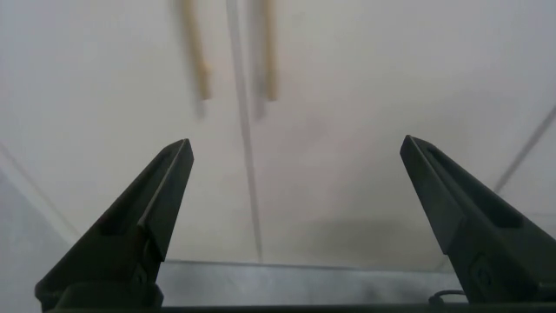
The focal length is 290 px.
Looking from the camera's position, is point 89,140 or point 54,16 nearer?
point 54,16

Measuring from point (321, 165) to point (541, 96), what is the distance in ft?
0.909

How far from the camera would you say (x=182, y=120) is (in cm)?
36.9

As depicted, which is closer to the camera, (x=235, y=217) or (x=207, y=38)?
(x=207, y=38)

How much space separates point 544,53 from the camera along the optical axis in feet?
0.980

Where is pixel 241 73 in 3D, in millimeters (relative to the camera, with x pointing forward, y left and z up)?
(321, 40, 96)

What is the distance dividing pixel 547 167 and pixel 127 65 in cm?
58.9

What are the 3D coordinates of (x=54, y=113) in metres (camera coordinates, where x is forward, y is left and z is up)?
(0.367, 0.290, 0.059)

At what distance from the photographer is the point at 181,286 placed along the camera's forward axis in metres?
0.746

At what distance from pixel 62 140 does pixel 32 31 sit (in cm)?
15.6

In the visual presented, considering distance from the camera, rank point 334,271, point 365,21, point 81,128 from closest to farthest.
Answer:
point 365,21, point 81,128, point 334,271

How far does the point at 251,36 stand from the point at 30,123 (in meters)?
0.327

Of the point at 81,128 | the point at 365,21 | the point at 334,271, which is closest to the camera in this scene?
the point at 365,21

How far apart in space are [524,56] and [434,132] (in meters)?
0.118

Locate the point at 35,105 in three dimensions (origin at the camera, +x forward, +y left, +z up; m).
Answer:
(0.359, 0.309, 0.067)

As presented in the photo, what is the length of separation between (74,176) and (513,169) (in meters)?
0.678

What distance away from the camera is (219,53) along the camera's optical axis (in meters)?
0.306

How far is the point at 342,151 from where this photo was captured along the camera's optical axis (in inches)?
15.66

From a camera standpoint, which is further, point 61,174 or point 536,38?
point 61,174

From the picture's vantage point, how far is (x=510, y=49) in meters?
0.296

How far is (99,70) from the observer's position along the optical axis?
32.3cm

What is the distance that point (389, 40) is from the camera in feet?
0.958

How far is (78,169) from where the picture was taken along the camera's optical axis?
43.9 cm
